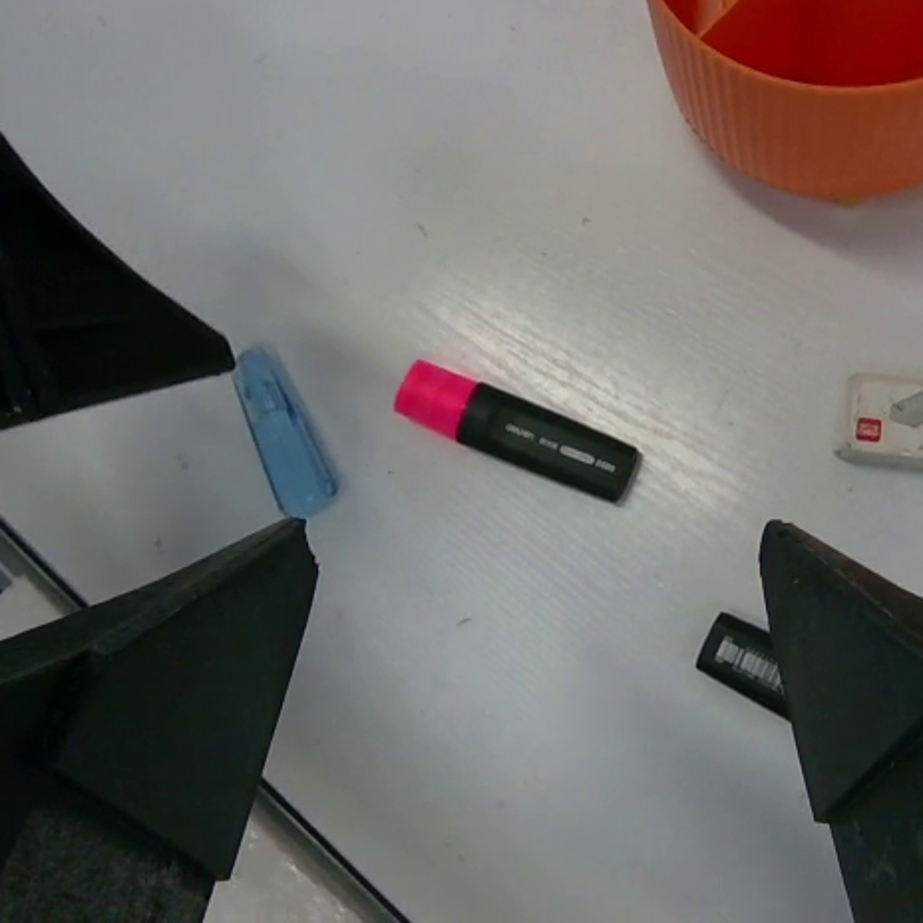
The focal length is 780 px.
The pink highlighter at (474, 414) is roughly 2.5 cm across.
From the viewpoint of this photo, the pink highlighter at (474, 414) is 32.1 cm away.
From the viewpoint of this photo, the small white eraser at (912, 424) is 27.6 cm away.
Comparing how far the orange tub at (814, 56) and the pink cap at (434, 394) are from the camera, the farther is the pink cap.
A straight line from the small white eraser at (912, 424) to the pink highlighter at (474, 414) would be 16.6 cm long.
